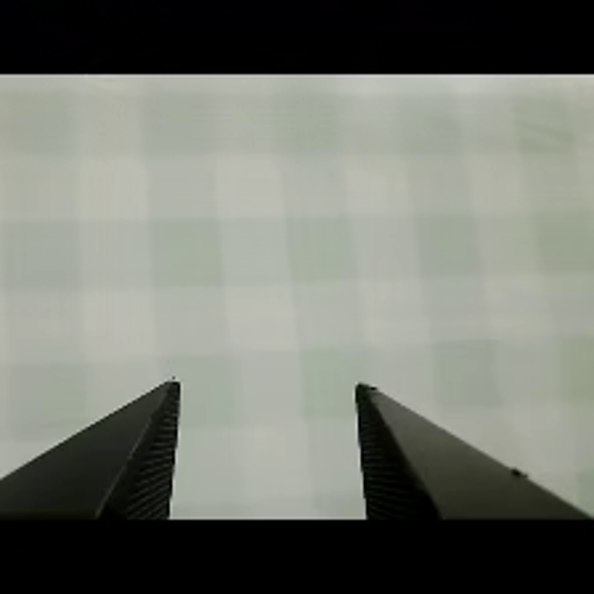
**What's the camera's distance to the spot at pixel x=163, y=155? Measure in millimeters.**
364

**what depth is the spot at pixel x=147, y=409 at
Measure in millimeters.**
104

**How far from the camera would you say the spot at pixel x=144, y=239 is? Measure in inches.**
13.9

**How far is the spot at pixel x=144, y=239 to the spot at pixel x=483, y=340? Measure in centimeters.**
20.3

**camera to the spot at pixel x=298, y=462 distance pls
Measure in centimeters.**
34.2

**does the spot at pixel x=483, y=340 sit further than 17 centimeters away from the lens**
Yes

